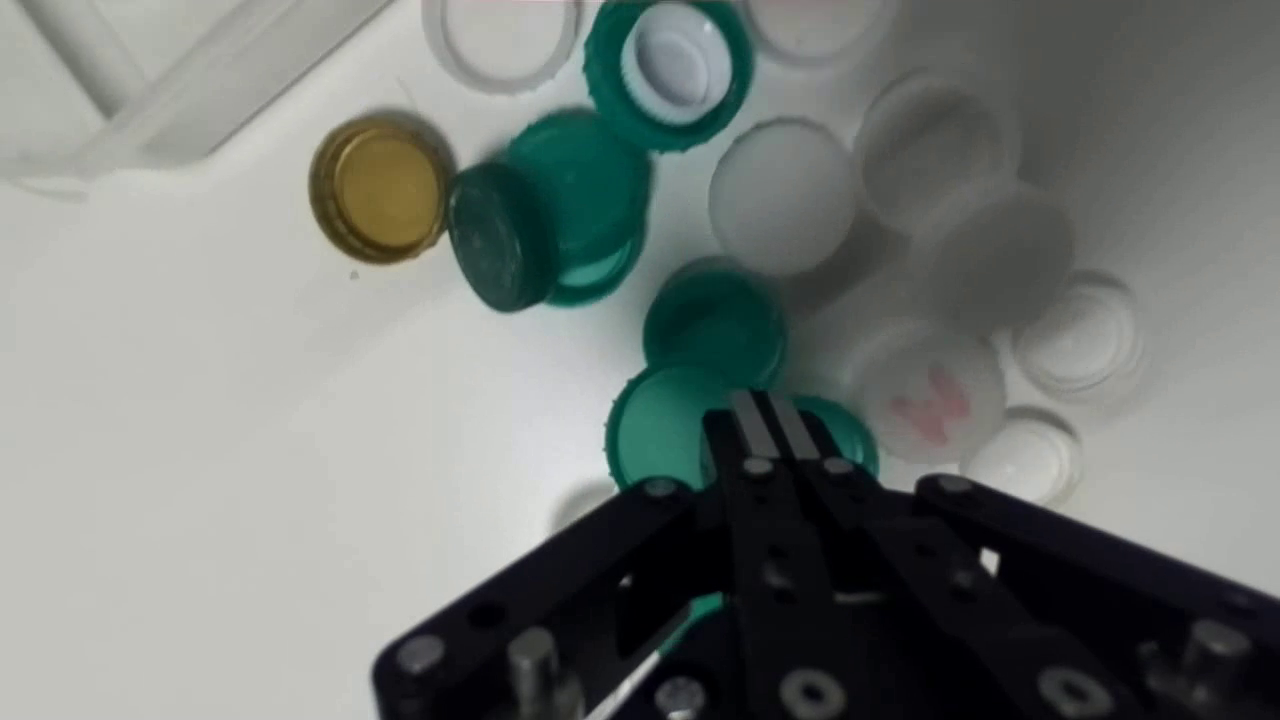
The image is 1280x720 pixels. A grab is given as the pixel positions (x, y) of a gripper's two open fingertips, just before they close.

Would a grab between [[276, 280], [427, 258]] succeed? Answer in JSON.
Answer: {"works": false, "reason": "slips"}

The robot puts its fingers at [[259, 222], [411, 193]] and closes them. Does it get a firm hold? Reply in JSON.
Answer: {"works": true}

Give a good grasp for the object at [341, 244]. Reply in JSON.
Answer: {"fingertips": [[304, 217], [367, 205]]}

